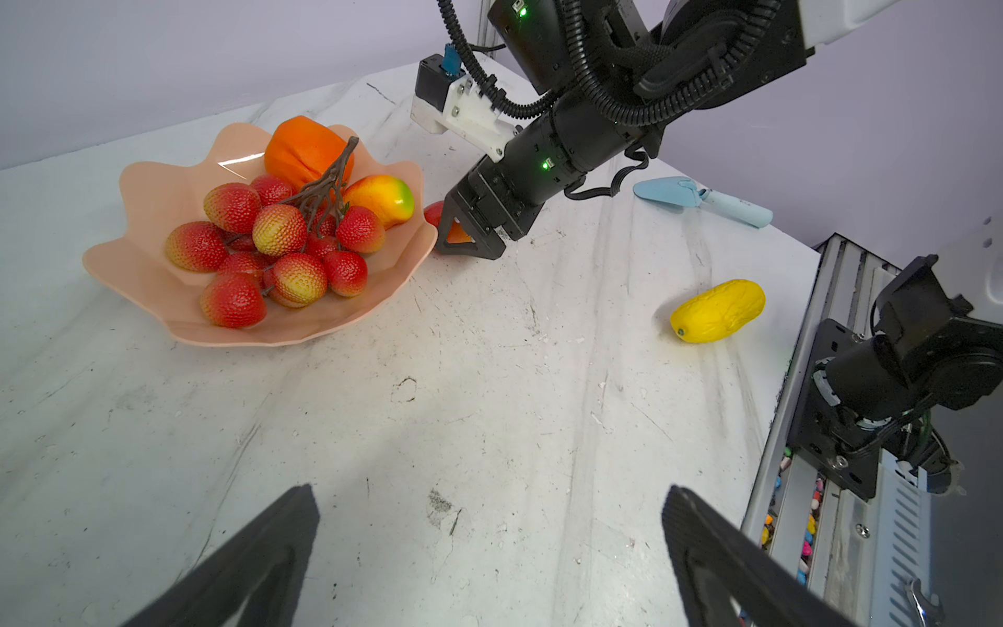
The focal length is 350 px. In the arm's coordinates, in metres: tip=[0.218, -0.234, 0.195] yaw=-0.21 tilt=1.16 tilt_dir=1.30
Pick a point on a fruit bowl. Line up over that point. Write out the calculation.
Fruit bowl: pixel (165, 190)
Going straight down, the gripper lands at: (446, 577)
Error right in the image: about -0.264 m
Error up in the image: about 0.247 m
Image right, in the arm's axes = (cos(yaw), sin(yaw)) = (cos(-0.21), sin(-0.21)) = (0.978, -0.208)
Image up, in the arm's axes = (-sin(yaw), cos(yaw)) = (0.208, 0.978)
Move = error right * image right + error up * image up = -0.264 * (0.978, -0.208) + 0.247 * (0.208, 0.978) = (-0.207, 0.296) m
New position = tip + move = (0.218, -0.234) + (-0.207, 0.296) = (0.011, 0.062) m
Length of the move = sqrt((-0.207)^2 + 0.296^2) = 0.361 m
Already lined up (within 0.02 m)? 0.361 >= 0.02, so no
